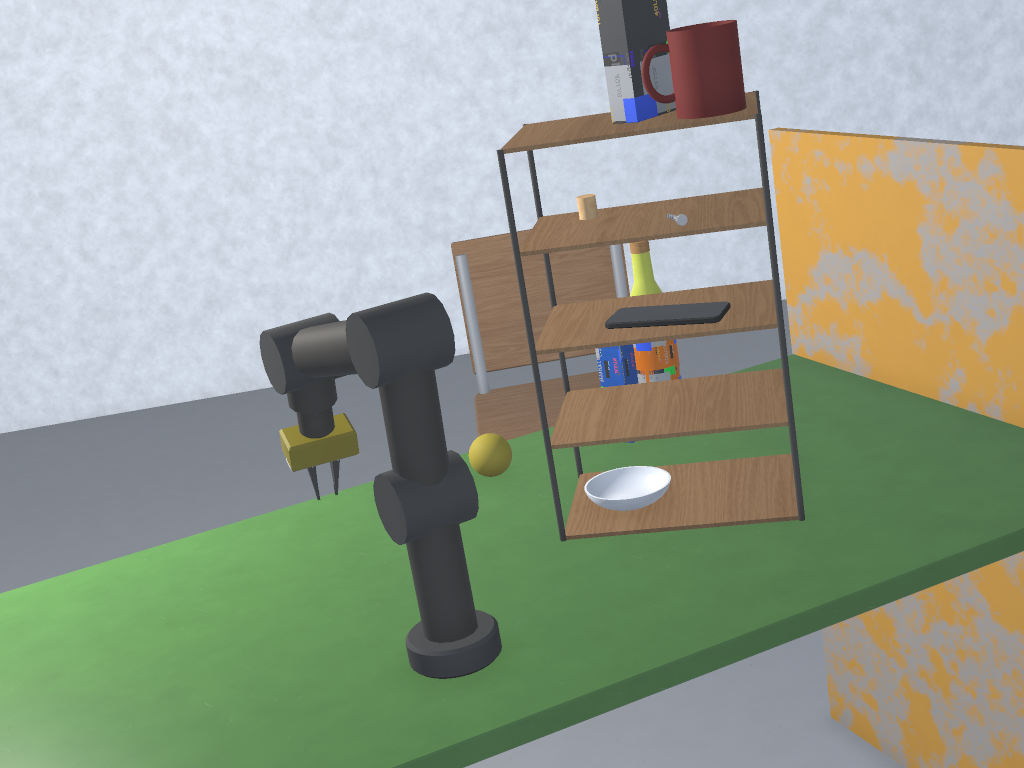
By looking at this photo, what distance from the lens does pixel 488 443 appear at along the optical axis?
212.8 cm

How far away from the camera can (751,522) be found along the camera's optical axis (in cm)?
183.9

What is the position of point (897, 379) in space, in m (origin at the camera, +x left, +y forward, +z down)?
(-0.618, 2.255, -0.007)

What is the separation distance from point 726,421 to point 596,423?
181 millimetres

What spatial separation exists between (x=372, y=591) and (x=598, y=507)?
344 mm

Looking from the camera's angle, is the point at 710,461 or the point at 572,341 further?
the point at 710,461

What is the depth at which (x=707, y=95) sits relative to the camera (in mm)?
1703

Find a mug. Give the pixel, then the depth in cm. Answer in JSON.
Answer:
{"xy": [701, 70], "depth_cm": 169.5}

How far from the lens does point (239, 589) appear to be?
190.4cm

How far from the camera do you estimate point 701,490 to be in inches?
77.16

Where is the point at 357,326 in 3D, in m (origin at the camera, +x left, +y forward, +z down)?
(0.161, 1.470, -0.060)

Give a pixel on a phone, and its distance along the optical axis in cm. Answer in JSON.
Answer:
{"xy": [668, 315], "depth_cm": 183.8}

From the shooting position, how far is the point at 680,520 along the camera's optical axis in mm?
1873

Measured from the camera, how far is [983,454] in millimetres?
1936

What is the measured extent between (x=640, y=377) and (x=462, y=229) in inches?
133.71

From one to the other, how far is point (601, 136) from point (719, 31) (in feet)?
0.612

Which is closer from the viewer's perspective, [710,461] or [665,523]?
[665,523]

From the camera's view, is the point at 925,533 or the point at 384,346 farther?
the point at 925,533

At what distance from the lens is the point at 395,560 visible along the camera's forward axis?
191.3 cm
